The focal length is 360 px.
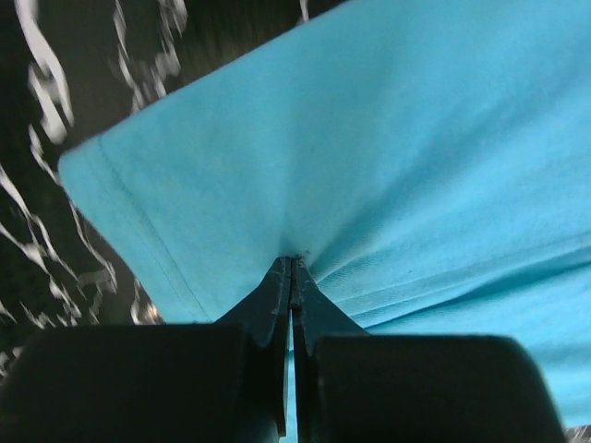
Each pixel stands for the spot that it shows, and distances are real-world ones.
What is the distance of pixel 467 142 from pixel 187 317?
0.142 metres

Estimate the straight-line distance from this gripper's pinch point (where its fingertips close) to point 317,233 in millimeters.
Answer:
19

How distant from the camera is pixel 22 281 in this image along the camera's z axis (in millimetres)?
171

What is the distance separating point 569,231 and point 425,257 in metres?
0.056

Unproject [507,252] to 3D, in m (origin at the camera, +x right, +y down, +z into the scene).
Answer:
(0.087, 0.011, 0.147)

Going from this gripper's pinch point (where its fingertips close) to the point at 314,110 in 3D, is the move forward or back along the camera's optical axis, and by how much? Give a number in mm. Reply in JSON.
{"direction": "back", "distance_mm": 25}

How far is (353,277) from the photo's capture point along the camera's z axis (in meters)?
0.153

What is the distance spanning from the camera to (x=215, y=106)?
12.5 centimetres

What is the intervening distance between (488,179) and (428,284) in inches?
2.00

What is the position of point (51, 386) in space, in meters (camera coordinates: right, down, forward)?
(-0.021, 0.014, 0.031)

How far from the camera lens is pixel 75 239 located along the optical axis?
0.515ft

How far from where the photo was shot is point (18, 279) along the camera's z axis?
170mm

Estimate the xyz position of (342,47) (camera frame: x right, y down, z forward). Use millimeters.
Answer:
(14, -57, 114)

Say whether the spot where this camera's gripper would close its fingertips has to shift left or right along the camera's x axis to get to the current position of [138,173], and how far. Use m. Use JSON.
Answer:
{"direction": "left", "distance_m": 0.060}

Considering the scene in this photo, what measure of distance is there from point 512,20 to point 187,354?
0.128 metres

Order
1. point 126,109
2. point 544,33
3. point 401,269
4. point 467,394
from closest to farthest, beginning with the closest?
point 467,394, point 544,33, point 126,109, point 401,269

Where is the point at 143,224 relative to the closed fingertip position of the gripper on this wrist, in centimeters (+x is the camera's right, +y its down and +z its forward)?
(-6.2, -1.9, 0.0)

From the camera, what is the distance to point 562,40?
107 millimetres

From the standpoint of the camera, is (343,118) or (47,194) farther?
(47,194)

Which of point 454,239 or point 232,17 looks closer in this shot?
point 232,17

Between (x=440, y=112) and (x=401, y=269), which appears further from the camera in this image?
(x=401, y=269)

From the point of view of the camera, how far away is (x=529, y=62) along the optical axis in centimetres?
11.2

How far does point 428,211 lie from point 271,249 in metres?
0.064

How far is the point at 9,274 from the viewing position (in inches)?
6.66

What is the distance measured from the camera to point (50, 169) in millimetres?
143

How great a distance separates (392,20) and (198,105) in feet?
0.227

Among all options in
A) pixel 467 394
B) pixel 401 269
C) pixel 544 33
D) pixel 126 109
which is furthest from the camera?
pixel 401 269
